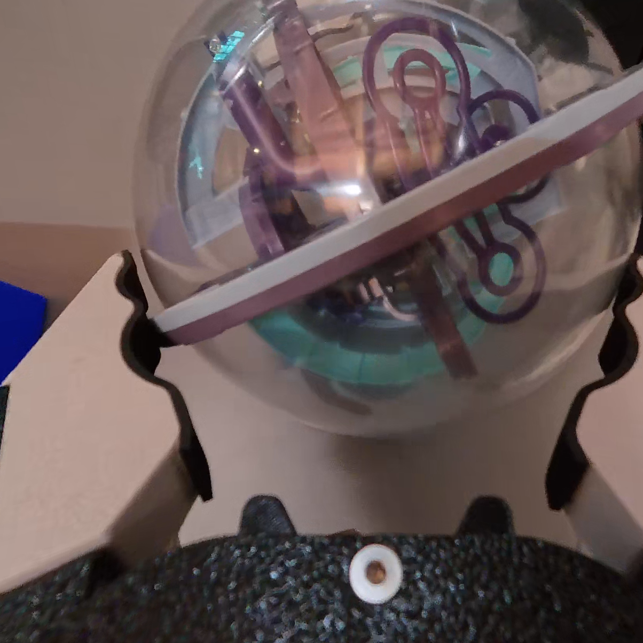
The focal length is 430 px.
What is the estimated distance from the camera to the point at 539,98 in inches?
3.43

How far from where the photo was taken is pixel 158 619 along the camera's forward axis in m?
0.053

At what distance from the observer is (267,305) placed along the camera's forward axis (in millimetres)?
82

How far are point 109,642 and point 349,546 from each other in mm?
26

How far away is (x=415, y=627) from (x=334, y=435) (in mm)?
180

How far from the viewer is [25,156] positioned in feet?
0.813

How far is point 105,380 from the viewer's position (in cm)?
8.8

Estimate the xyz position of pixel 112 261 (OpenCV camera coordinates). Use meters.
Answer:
(-0.054, -0.017, 0.123)

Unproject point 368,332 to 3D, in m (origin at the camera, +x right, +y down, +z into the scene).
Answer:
(0.011, 0.002, 0.096)

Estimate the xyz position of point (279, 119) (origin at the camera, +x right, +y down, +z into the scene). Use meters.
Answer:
(-0.009, -0.046, 0.095)

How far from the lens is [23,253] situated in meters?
0.243

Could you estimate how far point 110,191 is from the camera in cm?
24.4

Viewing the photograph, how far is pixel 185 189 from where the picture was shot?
0.350ft

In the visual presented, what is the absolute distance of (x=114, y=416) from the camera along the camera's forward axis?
0.081 m
